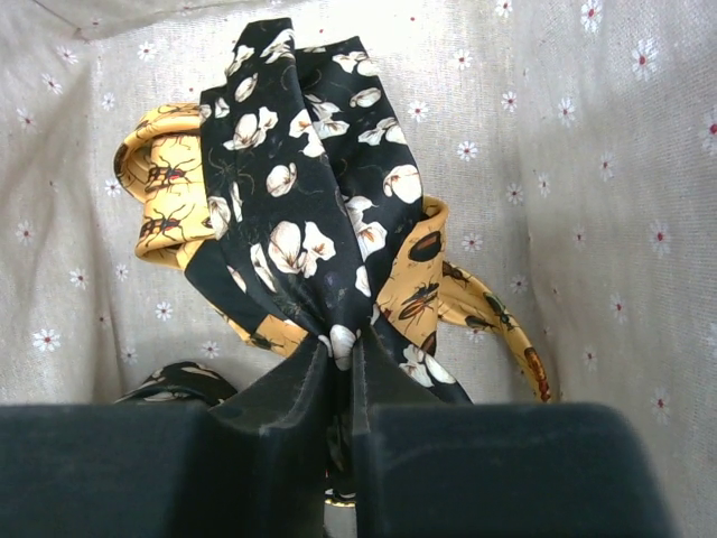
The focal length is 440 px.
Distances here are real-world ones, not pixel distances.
Question: Pixel (20, 193) from pixel (91, 40), distance? A rough figure will do.
Answer: About 10 cm.

Question: Pixel (83, 325) from pixel (174, 305), distance? A rough figure will do.
Answer: About 5 cm.

Question: Pixel (292, 192) from pixel (257, 413), distance? A rough figure will do.
Answer: About 8 cm.

Question: Give me the difference in range between pixel (91, 40) and pixel (340, 398), the first being farther. A rough figure will do.
Answer: About 11 cm.

Question: distance from camera to pixel (174, 305)? A rough figure will do.
Answer: About 24 cm.

Question: farther from camera: pixel (292, 192) or pixel (257, 413)?
Answer: Pixel (292, 192).

Question: what is distance of pixel (20, 193) to the camera
A rough figure will do.
Answer: About 18 cm.

Question: What's the distance to pixel (83, 325) from the camera position? A rough figure will do.
Answer: About 21 cm.

